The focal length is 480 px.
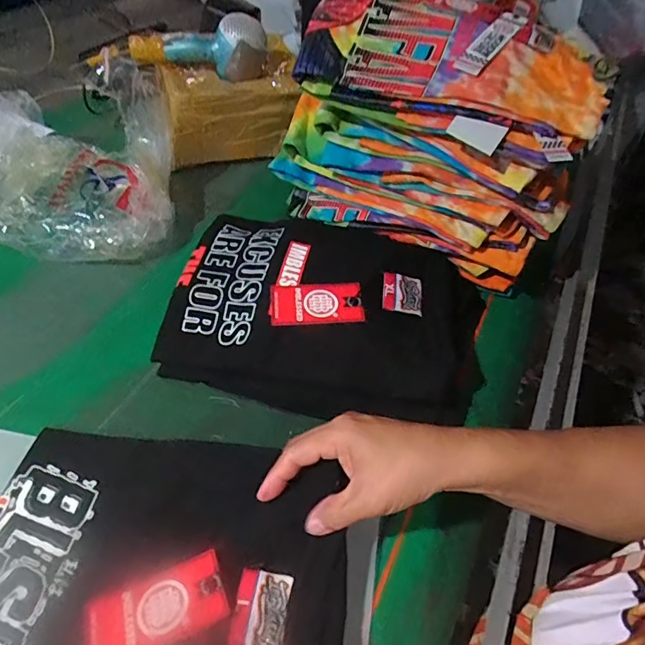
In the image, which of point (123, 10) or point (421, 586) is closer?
point (421, 586)

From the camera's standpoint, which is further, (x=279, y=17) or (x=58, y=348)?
(x=279, y=17)

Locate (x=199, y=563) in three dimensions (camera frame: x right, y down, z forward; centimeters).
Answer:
(-8.8, 17.2, 34.0)

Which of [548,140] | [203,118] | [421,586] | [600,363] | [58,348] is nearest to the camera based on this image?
[421,586]

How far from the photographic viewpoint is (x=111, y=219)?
0.589 metres

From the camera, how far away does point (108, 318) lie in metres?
0.519

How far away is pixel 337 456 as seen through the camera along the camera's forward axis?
0.324 meters

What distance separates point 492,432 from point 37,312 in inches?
18.93

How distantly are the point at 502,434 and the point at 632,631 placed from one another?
0.422 ft

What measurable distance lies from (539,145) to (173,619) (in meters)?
0.483

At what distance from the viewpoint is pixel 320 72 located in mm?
475

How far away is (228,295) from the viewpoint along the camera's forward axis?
0.485 m

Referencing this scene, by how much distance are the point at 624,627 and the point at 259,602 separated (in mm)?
217

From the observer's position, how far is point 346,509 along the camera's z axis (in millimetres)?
317

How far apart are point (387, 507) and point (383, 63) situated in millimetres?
407

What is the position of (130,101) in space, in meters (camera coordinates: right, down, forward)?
(-0.268, -0.309, 0.668)

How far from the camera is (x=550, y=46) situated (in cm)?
46.6

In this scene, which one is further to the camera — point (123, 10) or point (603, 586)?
point (123, 10)

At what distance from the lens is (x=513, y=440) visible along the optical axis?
334 mm

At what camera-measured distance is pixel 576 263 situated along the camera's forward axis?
0.800 meters

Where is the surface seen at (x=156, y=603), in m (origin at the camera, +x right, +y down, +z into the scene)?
(-0.112, 0.190, 0.323)

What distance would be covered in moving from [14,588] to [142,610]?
0.097 meters

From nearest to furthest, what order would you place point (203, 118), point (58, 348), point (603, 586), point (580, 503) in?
1. point (603, 586)
2. point (580, 503)
3. point (58, 348)
4. point (203, 118)
